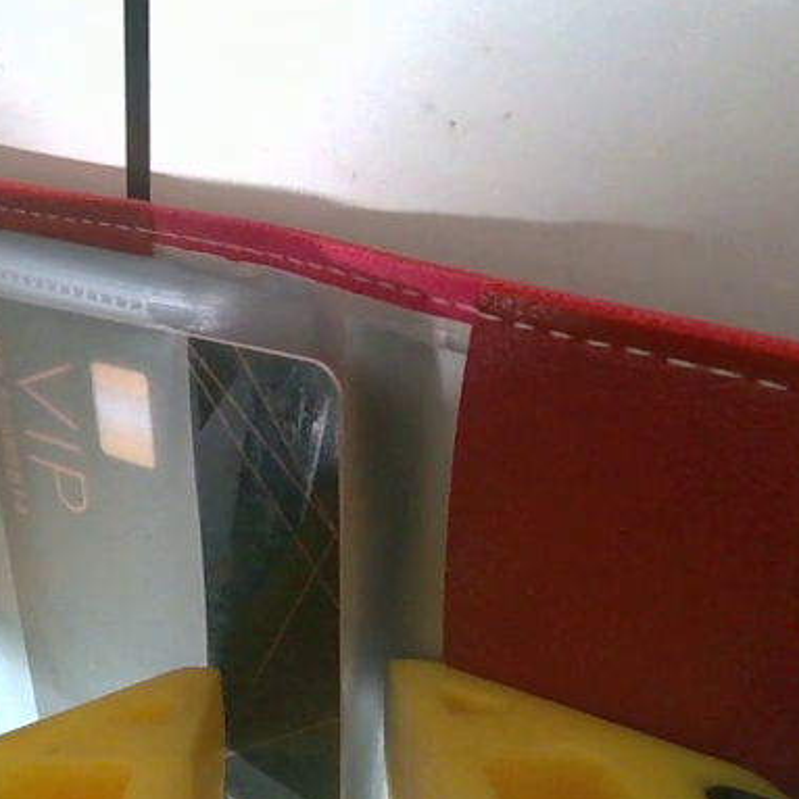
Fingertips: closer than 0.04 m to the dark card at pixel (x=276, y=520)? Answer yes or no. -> Yes.
